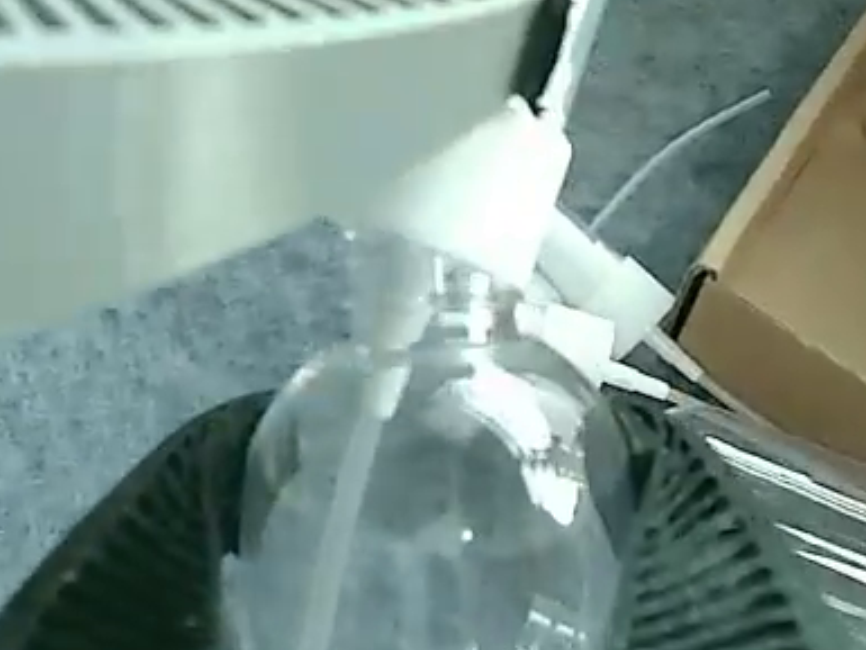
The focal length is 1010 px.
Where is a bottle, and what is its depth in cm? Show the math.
Pixel: (433, 507)
Endpoints: (246, 485), (619, 531)
Span in pixels = sqrt((619 - 246)**2 + (531 - 485)**2) = 376 px
Actual span ~ 3.8 cm
Distance = focal length * actual span / span in pixels = 1010 * 3.8 / 376 = 10.2 cm
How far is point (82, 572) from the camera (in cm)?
8.5
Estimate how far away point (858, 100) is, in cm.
34.2
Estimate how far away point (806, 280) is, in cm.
29.8
